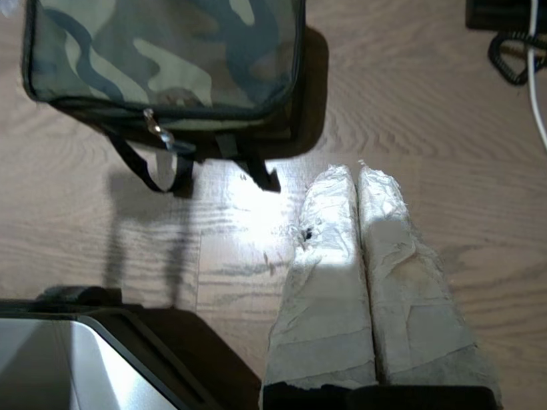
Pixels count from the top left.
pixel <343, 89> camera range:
655 mm
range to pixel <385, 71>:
650 mm
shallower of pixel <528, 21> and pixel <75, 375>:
pixel <75, 375>
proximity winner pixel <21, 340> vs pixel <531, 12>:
pixel <21, 340>
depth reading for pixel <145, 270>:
664 mm
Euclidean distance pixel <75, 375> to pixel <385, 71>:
560 mm
